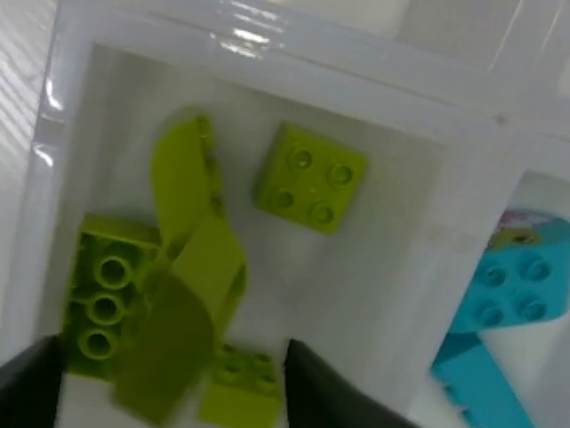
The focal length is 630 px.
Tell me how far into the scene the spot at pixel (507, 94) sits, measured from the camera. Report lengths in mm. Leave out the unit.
178
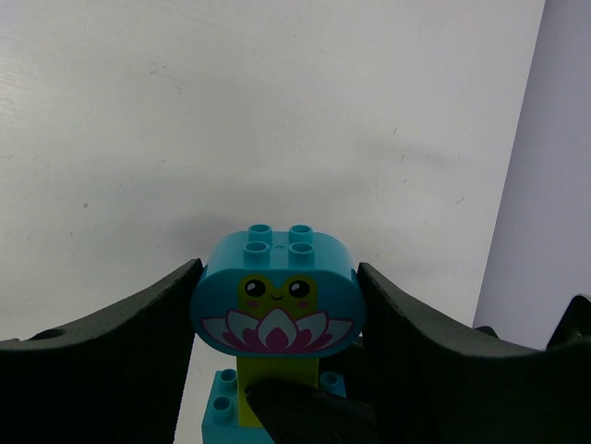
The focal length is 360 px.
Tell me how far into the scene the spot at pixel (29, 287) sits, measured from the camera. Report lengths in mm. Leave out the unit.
251
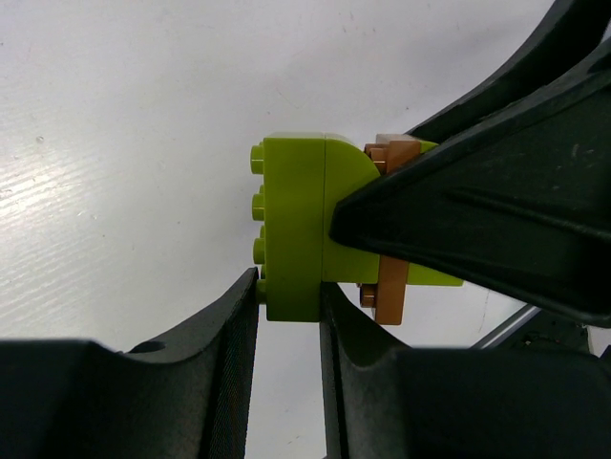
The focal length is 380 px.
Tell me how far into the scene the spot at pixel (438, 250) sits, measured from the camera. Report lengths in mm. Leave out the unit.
109
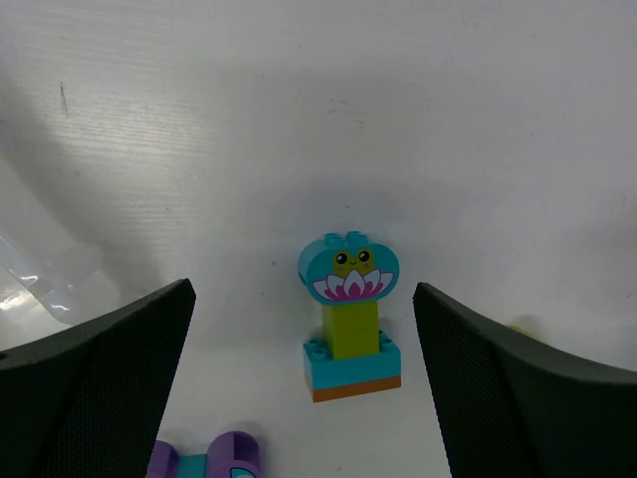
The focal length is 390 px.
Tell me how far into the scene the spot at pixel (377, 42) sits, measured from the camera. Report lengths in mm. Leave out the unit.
260
